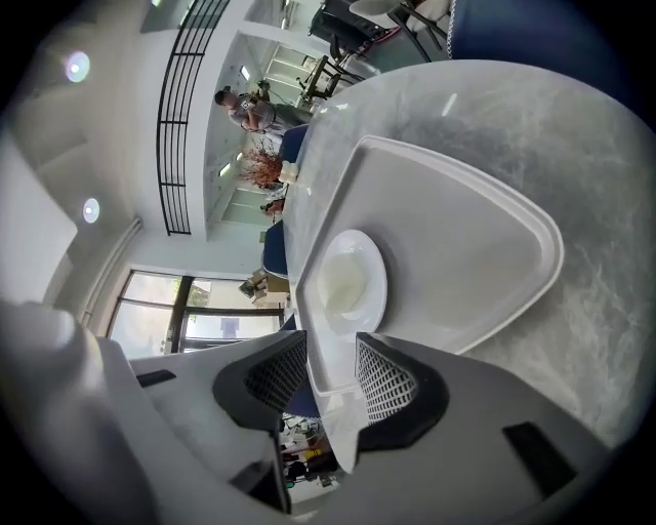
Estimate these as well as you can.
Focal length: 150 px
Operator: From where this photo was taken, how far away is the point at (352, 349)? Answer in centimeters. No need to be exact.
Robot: About 20cm from the camera.
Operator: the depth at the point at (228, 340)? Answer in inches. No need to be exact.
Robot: I'd say 105in.
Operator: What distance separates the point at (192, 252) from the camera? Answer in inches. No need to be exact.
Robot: About 131in.
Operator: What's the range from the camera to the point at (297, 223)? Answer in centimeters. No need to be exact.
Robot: I'd estimate 55cm.
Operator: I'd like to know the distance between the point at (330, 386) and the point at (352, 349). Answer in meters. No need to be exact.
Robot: Best guess: 0.11m.
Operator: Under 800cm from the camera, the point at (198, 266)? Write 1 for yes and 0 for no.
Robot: 1
